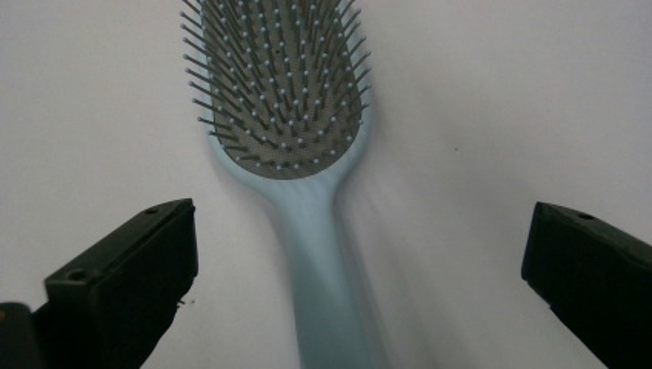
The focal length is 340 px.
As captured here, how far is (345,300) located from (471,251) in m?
0.060

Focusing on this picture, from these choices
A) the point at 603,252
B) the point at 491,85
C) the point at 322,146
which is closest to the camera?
the point at 603,252

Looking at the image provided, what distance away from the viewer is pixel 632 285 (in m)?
0.061

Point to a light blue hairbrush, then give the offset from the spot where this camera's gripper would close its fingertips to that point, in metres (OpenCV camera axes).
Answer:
[300, 154], offset (-0.019, -0.019, 0.024)

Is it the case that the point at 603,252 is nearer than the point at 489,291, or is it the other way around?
the point at 603,252

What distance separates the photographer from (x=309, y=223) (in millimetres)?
141

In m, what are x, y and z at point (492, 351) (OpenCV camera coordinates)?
(0.070, 0.070, 0.138)

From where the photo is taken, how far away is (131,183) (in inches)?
6.08

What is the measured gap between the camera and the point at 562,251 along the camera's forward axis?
0.246 ft

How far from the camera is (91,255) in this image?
0.062 m

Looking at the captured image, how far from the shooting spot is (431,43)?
16.5 centimetres

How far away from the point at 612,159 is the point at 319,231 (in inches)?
5.41

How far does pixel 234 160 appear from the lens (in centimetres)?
13.7

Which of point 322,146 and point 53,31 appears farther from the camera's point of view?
point 53,31

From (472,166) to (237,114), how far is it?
0.108 metres

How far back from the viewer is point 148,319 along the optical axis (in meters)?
0.068

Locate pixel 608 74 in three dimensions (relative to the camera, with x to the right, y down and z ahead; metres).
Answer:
(0.138, -0.054, 0.162)

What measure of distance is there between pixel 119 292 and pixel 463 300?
0.428 feet
